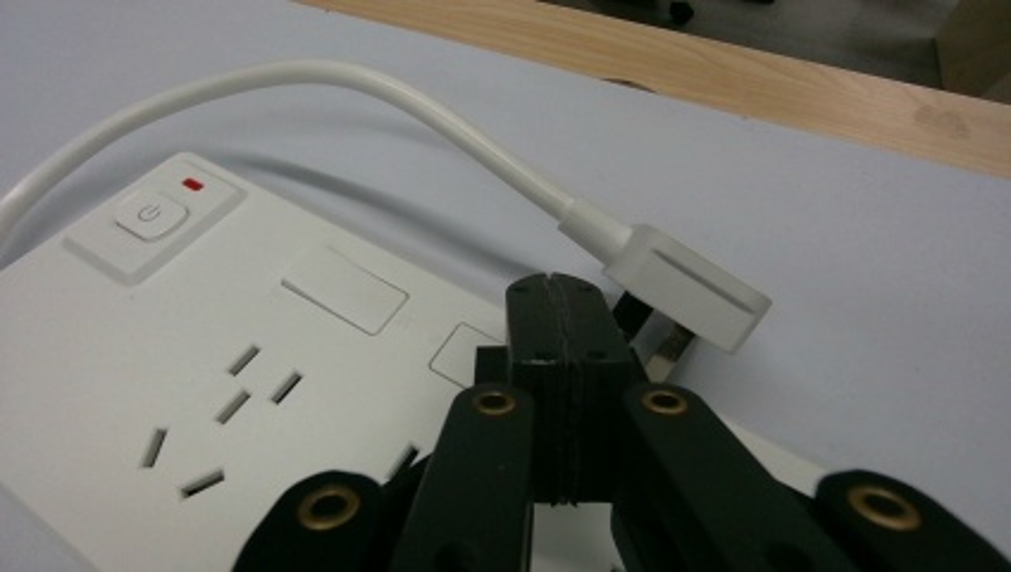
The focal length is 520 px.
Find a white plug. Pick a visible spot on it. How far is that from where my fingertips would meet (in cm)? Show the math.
Where the fingertips would meet: pixel (545, 315), depth ≈ 11.2 cm
White plug: pixel (659, 268), depth ≈ 11.9 cm
Ahead = object depth − fingertip depth = 11.9 − 11.2 = 0.7 cm
Right of the fingertips ≈ 2.7 cm
Down from the fingertips ≈ -1.1 cm
Distance = √(ahead² + right² + down²) = √(0.7² + 2.7² + (-1.1)²) = 3.0 cm
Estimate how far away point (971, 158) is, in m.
0.24
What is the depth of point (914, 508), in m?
0.06
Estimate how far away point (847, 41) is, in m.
1.52
